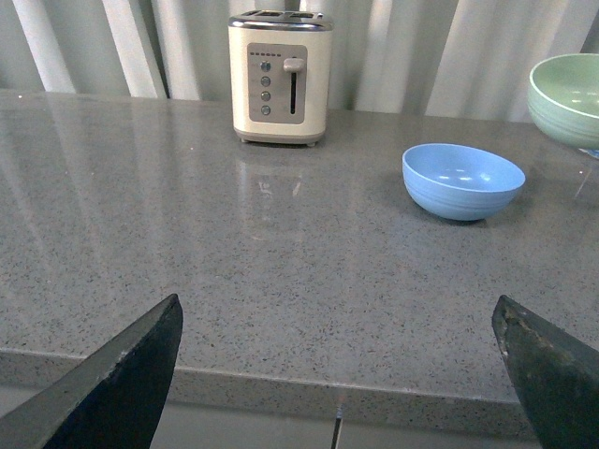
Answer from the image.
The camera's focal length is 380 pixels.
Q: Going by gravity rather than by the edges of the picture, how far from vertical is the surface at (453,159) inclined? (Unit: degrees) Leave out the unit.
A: 18
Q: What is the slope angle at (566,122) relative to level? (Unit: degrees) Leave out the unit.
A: 68
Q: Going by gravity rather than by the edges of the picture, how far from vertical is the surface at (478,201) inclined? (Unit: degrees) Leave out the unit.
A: 12
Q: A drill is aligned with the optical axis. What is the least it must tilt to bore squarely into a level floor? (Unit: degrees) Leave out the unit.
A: 58
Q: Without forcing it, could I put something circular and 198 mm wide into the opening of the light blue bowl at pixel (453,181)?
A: No
